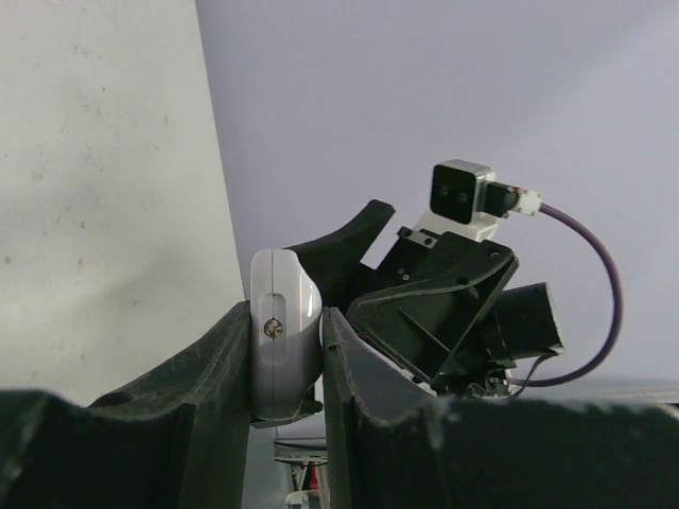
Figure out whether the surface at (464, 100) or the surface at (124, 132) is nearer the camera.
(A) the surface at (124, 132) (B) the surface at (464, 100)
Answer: A
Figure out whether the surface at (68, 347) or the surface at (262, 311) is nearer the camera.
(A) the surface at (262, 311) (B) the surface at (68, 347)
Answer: A
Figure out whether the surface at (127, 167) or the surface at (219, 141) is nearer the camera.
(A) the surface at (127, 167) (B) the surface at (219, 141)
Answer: A
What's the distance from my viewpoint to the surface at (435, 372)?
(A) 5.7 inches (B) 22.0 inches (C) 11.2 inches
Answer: C
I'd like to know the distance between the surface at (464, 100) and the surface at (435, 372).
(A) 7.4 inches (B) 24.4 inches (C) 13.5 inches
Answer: B
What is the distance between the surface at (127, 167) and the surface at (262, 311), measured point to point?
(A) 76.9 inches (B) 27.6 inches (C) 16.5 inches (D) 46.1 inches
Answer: C
